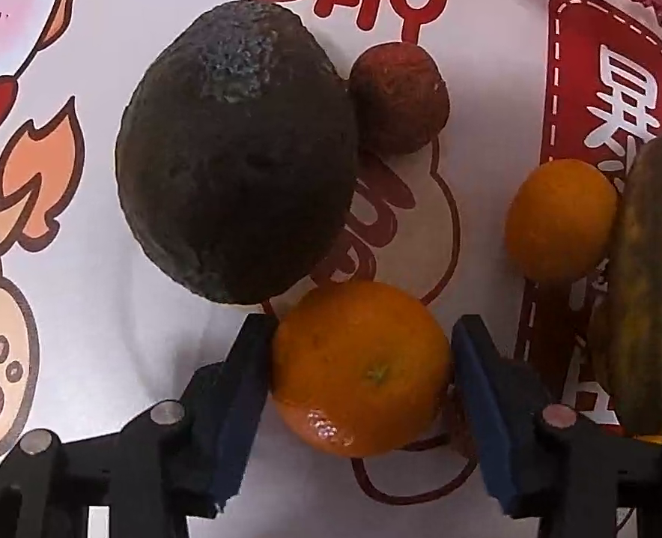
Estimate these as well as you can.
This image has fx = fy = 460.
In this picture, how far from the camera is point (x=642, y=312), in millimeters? 91 mm from the camera.
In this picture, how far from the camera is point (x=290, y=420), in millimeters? 111 mm from the camera.
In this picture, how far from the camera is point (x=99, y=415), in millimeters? 123 mm from the camera.
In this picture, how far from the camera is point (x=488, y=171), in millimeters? 147 mm from the camera.
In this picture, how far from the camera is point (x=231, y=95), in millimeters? 83 mm from the camera.
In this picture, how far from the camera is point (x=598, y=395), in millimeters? 148 mm from the camera.
